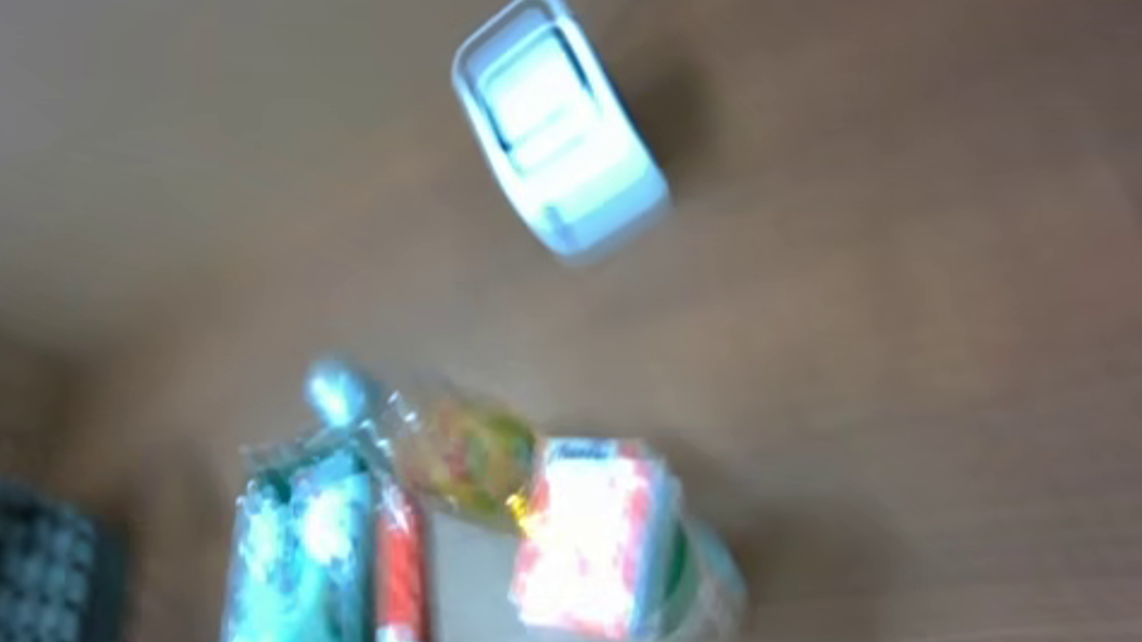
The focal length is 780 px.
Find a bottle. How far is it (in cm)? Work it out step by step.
Position in the image: (455, 446)
Edges: (397, 479), (444, 384)
Size in the image = √((444 - 397)² + (479 - 384)²) = 106 px
Actual size ≈ 5.5 cm
Distance = focal length × actual size / size in the image = 780 × 5.5 / 106 = 40.5 cm
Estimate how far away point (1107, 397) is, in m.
0.32
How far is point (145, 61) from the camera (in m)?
0.64
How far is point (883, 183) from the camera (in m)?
0.42
